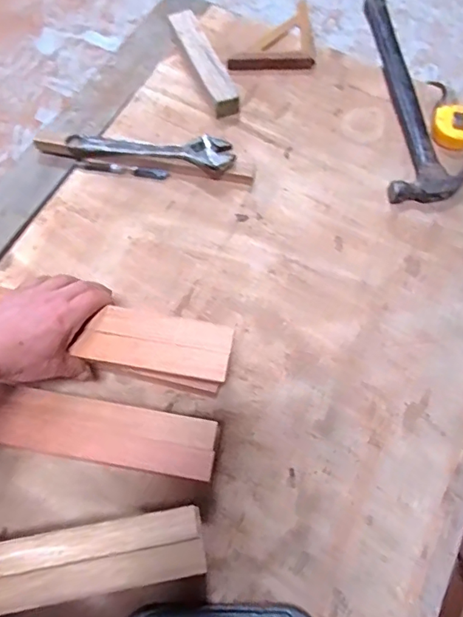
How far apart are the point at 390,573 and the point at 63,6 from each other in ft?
7.047

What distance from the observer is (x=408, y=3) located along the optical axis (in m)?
1.894

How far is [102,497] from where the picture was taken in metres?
0.533

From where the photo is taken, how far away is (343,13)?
6.193 feet

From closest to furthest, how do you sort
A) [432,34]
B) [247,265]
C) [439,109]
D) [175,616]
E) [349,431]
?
[175,616], [349,431], [247,265], [439,109], [432,34]

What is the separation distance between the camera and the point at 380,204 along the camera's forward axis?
689mm

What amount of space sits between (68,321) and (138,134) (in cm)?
37.5

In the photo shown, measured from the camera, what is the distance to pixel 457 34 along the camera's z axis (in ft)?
6.055

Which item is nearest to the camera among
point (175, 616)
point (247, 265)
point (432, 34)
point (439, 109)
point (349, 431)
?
point (175, 616)

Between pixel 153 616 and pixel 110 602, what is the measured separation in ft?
0.150

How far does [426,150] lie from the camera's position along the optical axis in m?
0.702

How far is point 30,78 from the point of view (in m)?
1.759

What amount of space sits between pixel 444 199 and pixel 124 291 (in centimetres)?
46.4

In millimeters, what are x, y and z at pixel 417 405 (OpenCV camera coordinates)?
(222, 116, 581)

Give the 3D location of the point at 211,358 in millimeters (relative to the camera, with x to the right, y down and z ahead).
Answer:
(-20, 52, 502)

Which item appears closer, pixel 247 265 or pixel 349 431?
pixel 349 431

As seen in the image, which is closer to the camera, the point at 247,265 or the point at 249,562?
the point at 249,562

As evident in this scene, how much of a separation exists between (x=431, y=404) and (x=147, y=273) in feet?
1.287

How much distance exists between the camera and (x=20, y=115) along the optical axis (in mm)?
1685

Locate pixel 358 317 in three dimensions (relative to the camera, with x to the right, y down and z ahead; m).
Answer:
(0.162, 0.012, 0.620)

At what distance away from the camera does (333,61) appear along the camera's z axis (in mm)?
805

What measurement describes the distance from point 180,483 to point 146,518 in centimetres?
7.2

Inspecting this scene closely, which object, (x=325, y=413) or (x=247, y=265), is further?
(x=247, y=265)
